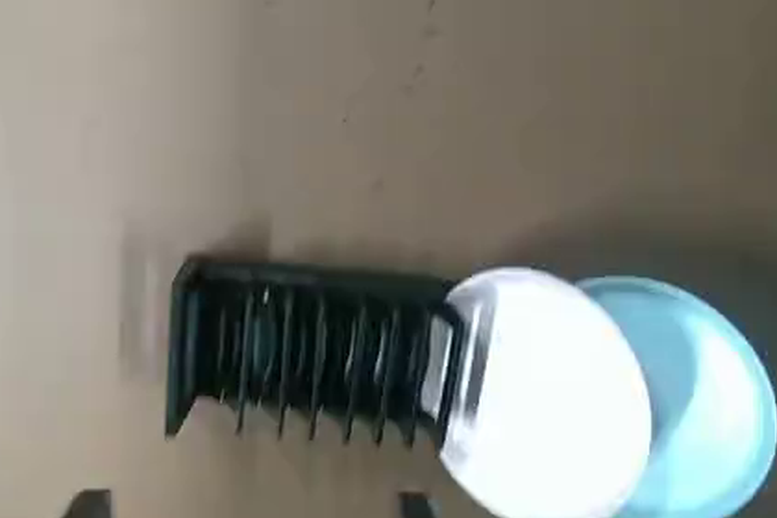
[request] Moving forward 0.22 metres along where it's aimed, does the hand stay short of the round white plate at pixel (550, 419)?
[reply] yes
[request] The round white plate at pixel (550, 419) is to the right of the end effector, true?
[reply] yes
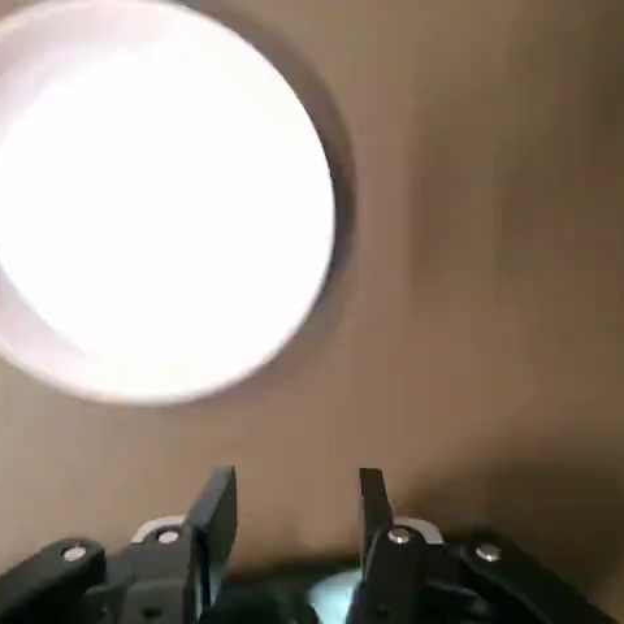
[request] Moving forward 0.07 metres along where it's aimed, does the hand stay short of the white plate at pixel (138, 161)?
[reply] yes
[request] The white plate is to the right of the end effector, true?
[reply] no
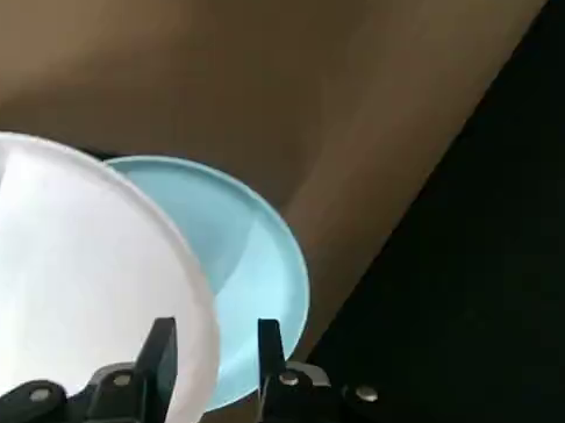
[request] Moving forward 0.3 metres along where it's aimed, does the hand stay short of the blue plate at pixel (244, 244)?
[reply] no
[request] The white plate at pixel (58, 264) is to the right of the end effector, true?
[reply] no
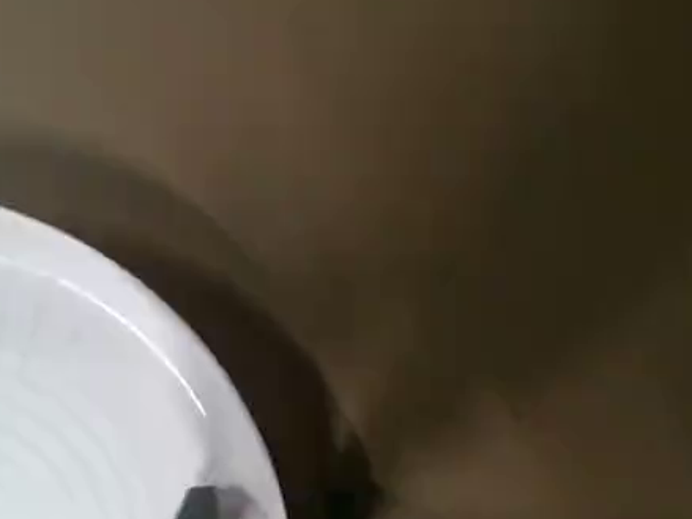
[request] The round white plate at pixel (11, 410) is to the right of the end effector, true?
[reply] no
